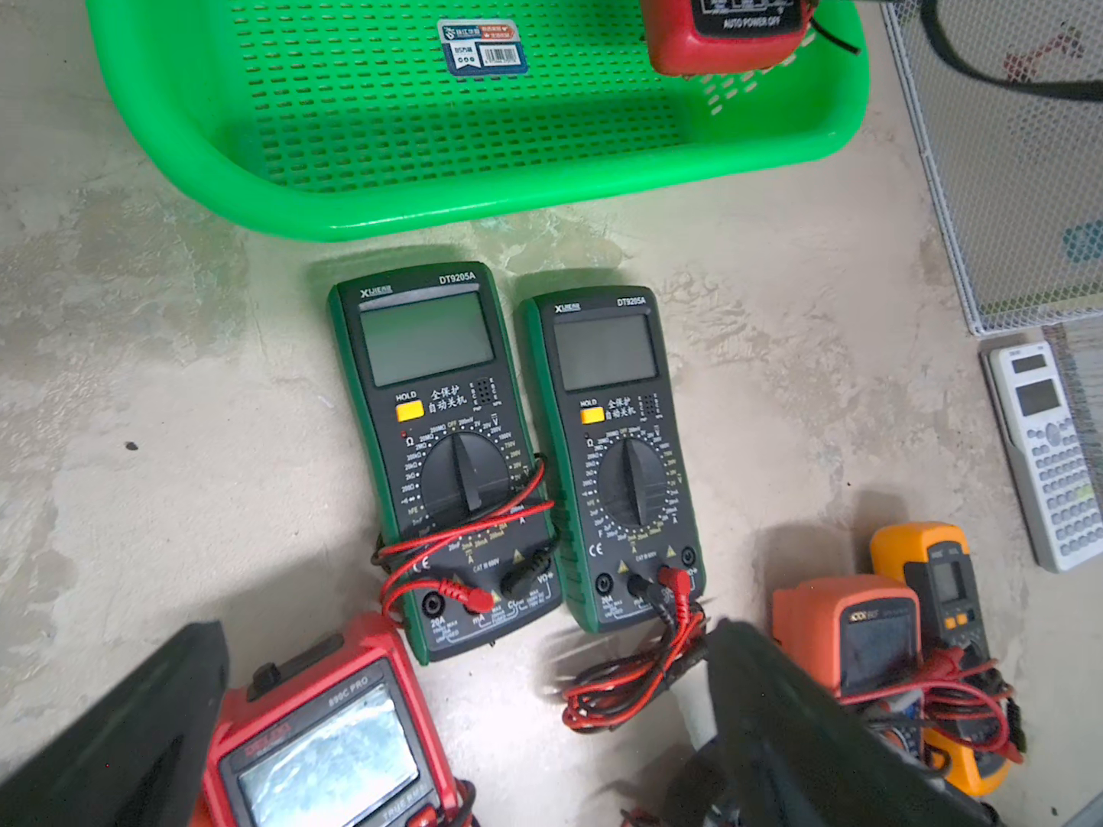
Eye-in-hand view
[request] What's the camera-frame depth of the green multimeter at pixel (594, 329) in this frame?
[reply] approximately 28.3 cm
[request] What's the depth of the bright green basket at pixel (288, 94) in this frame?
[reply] approximately 26.8 cm
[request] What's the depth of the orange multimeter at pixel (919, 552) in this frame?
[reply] approximately 31.6 cm
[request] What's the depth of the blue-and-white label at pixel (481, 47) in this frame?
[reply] approximately 31.0 cm
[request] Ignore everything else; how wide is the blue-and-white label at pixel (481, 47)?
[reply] approximately 3.6 cm
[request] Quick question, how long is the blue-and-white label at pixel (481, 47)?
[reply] approximately 5.1 cm
